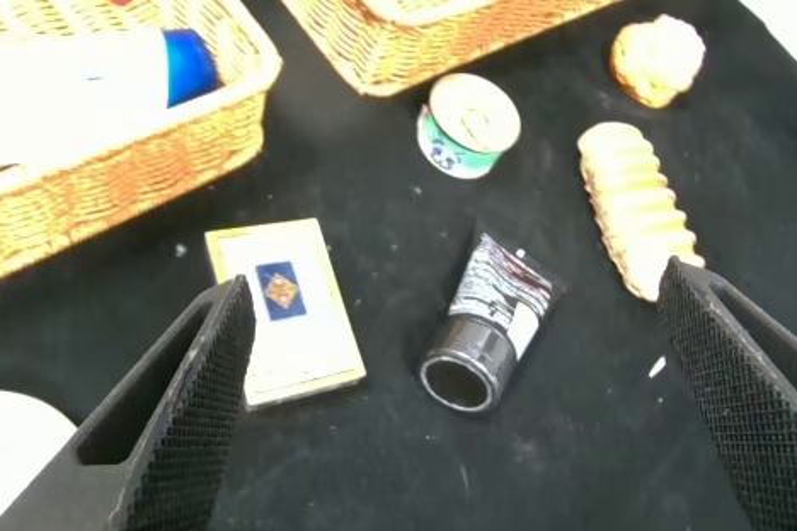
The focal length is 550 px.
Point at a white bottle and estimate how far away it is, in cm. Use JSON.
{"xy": [34, 101], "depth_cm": 26.3}
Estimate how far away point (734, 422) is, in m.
0.10
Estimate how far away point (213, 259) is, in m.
0.29
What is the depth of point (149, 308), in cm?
28.0
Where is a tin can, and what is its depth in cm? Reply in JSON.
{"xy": [469, 119], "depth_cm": 36.3}
